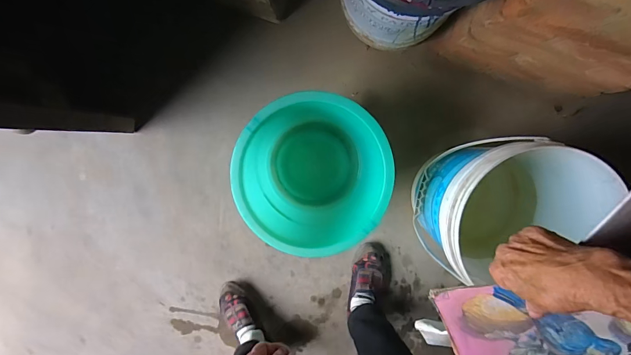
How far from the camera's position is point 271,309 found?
37.44 inches

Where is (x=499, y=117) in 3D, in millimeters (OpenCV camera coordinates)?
(470, -153, 887)

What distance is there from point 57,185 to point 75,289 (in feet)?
0.94

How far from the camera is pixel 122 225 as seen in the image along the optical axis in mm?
939

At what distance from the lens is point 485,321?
0.43 metres

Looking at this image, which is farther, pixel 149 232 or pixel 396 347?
pixel 149 232

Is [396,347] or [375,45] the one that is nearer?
[396,347]

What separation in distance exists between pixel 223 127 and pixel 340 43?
365 millimetres

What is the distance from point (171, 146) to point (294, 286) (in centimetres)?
49.3

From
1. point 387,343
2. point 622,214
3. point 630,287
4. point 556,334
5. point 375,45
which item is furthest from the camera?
point 375,45

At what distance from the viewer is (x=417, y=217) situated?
30.62 inches

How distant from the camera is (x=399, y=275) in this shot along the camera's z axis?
938 mm

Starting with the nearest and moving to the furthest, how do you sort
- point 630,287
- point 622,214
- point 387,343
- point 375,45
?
point 630,287
point 622,214
point 387,343
point 375,45

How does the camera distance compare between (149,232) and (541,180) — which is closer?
(541,180)

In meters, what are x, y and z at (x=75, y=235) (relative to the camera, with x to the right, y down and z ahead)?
(-0.659, 0.158, 0.948)

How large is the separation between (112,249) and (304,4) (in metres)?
0.81

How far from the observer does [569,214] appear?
67.6 centimetres

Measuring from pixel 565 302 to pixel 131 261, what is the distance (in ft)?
3.17

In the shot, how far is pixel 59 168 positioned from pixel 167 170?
306mm

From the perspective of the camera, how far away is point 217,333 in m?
0.97

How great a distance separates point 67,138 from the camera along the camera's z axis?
89.0 centimetres

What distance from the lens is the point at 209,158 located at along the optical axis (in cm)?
90.8

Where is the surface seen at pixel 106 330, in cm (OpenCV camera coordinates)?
(-57.8, 42.3, 96.0)
